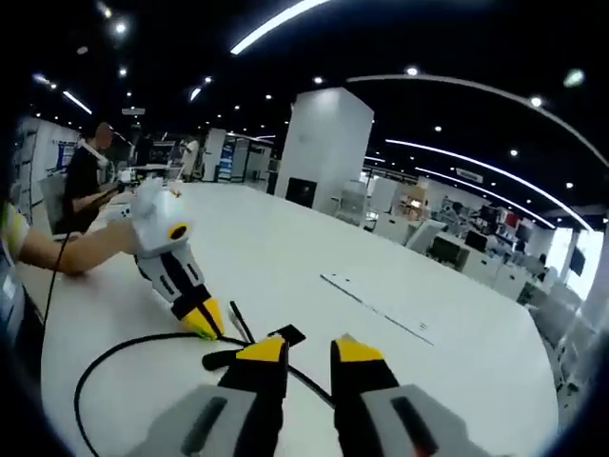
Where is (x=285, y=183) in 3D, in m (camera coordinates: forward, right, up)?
(3.194, -0.352, 0.941)

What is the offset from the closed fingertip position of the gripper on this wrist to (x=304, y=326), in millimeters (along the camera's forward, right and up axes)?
(159, -15, -76)

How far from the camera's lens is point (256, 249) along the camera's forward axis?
1.697 ft

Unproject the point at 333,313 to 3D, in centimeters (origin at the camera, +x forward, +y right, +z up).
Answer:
(33.0, 4.6, -12.8)

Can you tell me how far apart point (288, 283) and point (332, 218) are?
0.797 meters

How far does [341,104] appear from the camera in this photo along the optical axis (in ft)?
8.187

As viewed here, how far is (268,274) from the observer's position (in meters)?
0.411

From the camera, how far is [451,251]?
2501 mm

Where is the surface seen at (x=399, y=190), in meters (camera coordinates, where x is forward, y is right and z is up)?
(2.275, 1.154, 0.622)

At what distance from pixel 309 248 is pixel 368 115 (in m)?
3.325

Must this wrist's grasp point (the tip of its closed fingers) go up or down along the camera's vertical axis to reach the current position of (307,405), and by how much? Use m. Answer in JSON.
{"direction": "down", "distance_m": 0.119}

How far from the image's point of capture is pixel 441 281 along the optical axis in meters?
0.563

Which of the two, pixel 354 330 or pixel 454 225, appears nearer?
pixel 354 330

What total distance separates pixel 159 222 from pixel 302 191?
2.742 metres

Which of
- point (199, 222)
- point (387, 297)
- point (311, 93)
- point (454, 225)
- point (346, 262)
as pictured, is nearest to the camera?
point (387, 297)

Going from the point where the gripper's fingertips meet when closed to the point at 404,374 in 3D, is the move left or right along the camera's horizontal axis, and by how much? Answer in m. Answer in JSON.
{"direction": "right", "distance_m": 0.125}

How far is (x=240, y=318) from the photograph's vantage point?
10.03 inches

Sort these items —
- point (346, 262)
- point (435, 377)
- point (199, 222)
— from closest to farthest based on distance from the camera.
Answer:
1. point (435, 377)
2. point (346, 262)
3. point (199, 222)

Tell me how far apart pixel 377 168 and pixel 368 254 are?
5.187 metres

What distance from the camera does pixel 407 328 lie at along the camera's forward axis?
31.2cm

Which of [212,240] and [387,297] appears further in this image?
[212,240]

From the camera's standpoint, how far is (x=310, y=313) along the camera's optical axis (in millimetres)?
318

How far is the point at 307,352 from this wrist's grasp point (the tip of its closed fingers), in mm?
143

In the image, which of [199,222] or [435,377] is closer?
[435,377]

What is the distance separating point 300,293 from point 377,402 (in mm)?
330

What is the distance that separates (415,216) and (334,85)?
7.728 feet

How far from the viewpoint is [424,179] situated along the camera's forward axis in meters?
5.196
